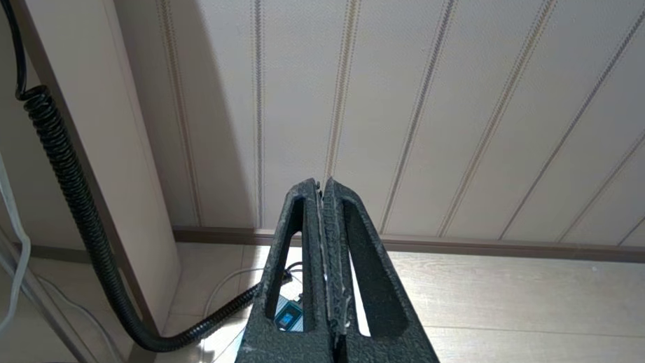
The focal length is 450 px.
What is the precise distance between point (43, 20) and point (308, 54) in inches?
13.58

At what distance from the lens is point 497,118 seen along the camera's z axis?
69.1cm

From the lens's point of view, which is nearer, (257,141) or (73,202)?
(73,202)

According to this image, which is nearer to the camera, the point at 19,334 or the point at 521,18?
the point at 521,18

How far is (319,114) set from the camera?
701mm

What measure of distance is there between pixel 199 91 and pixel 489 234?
593mm

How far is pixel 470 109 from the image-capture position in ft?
2.238

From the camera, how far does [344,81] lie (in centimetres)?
65.8

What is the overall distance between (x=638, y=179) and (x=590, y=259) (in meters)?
0.216

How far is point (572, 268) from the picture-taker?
0.906 m

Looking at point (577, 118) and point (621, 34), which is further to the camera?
point (577, 118)

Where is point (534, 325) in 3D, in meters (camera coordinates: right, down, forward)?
(0.371, 0.254, 0.818)

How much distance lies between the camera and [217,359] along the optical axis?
0.741 meters

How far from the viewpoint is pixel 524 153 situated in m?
0.736

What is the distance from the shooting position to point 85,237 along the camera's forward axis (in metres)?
0.465

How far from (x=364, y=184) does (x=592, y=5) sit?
1.315ft

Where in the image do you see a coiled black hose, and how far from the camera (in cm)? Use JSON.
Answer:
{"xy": [75, 188], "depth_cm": 42.6}

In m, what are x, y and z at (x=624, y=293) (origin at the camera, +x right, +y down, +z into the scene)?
(0.553, 0.209, 0.873)
